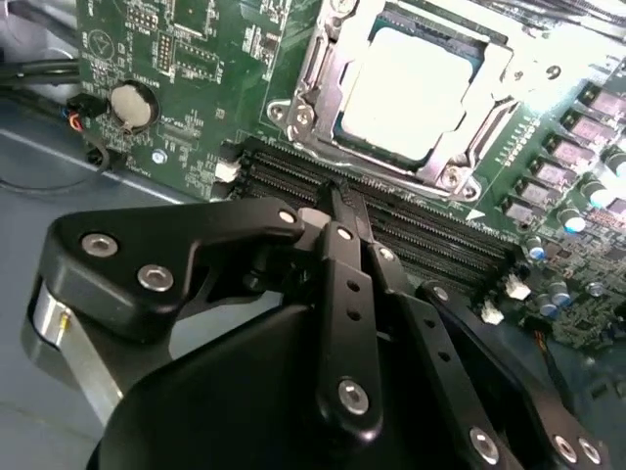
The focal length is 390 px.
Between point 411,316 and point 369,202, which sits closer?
point 411,316

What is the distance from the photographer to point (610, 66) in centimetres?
13.9

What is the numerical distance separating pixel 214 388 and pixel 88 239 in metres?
0.038

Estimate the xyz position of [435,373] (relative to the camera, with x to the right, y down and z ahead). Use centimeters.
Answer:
(2.5, 2.9, 7.8)

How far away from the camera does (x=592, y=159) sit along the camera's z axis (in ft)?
0.521

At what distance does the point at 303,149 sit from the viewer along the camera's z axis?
180 mm

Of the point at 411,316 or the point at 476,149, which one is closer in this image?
the point at 411,316

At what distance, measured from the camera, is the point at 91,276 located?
6.8 cm

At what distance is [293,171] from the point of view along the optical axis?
0.617 feet

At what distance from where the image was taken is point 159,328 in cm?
7.2

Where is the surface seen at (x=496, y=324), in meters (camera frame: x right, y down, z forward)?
(0.103, 0.052, 0.214)

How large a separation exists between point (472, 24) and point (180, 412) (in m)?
0.151

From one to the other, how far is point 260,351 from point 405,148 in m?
0.118

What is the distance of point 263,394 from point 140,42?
0.166 metres

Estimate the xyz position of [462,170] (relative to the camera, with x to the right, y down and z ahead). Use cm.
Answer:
(6.5, -2.6, 16.7)

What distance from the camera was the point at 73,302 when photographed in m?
0.071

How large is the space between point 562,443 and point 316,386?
0.058 m

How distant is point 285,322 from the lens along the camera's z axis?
0.085 m

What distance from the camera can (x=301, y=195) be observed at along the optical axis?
19.5 centimetres

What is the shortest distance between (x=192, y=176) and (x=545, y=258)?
0.604 ft

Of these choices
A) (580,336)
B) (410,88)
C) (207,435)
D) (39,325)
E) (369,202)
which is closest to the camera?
(207,435)

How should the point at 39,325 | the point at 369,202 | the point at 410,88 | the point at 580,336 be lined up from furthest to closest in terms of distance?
the point at 580,336, the point at 369,202, the point at 410,88, the point at 39,325

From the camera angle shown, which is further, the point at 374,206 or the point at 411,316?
the point at 374,206
